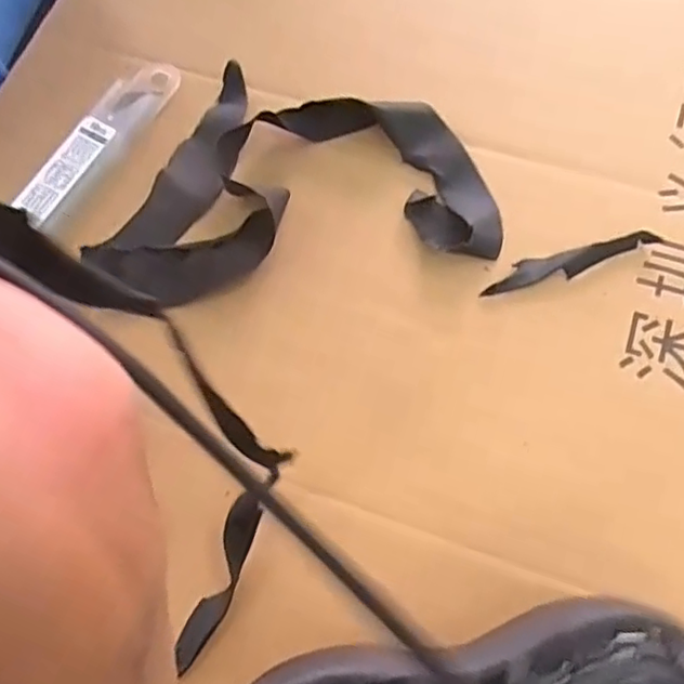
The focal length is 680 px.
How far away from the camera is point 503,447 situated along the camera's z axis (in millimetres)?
266

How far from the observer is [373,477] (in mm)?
261

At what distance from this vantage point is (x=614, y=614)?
19.9 cm

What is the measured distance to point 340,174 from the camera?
0.313 m

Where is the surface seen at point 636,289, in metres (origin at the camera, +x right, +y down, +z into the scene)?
(0.124, -0.022, 0.286)

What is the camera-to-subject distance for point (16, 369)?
0.278ft

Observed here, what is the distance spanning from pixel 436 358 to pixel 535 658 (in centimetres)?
11.9

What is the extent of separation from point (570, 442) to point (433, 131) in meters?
0.152

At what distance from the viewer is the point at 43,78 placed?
0.357m

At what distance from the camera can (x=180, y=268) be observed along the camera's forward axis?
0.296 m

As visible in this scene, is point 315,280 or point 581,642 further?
point 315,280

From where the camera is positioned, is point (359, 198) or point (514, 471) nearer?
point (514, 471)

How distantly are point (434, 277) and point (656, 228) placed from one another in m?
0.100

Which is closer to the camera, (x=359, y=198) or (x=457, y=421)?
(x=457, y=421)

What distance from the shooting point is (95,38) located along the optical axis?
1.231 ft

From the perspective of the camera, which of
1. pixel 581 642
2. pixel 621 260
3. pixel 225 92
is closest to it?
pixel 581 642

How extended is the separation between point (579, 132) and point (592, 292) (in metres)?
0.085

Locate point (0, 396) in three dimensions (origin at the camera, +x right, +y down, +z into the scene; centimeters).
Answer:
(-4.0, 0.6, 8.0)

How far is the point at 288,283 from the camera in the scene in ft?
0.941

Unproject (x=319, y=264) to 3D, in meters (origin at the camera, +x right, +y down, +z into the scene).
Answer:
(-0.009, -0.033, 0.291)

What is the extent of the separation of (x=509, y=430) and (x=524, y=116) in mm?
157

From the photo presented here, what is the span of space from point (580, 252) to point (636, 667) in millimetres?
163

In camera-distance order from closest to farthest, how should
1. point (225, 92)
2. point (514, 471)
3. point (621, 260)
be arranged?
point (514, 471), point (621, 260), point (225, 92)
